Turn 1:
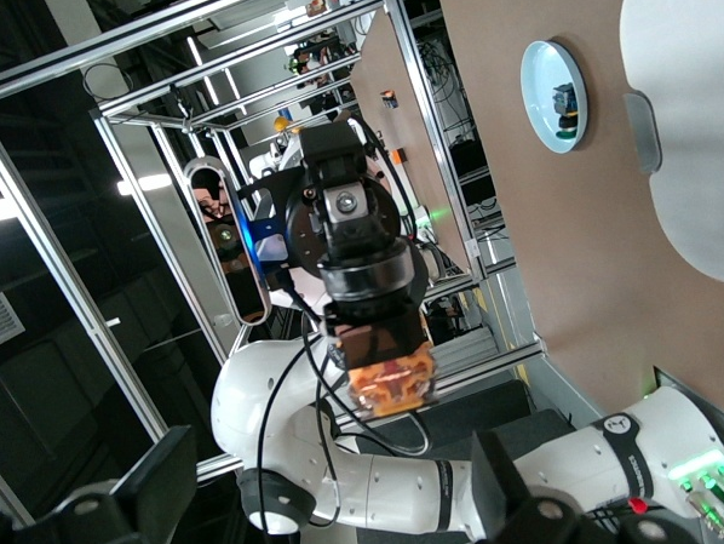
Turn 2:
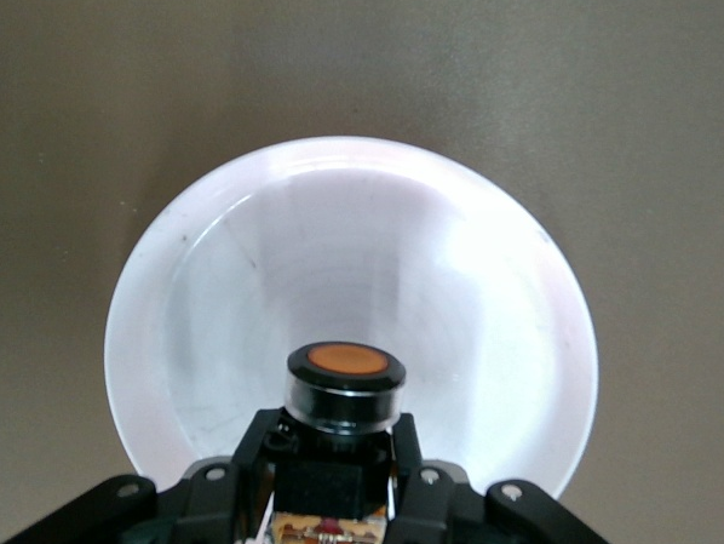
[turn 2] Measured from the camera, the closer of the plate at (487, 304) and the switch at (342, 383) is the switch.
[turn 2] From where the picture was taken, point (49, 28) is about 6.7 inches away.
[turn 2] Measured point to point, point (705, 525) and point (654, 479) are 1.3 inches apart.
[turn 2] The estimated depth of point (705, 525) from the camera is 7.8 inches.
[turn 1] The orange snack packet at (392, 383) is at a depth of 6.7 inches.
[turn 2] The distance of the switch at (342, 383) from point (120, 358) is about 4.2 inches.
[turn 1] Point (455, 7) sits 42.2 inches from the camera.
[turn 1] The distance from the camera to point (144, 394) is 54.9 inches.
